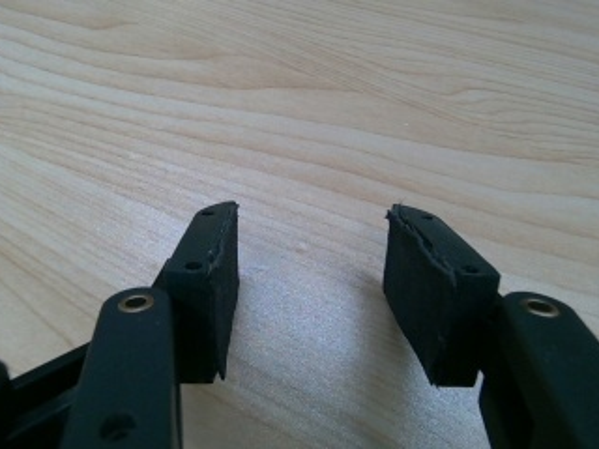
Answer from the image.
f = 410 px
Seen from the camera, which is farther off, pixel (x=184, y=262) or pixel (x=146, y=244)?
That's pixel (x=146, y=244).
How far into the scene is pixel (x=470, y=47), counting from the camera?
18.7cm or so.
Check: pixel (x=268, y=49) nearer than 10cm to camera? Yes or no?
no
Estimate depth: pixel (x=229, y=371).
Around 9.5cm.
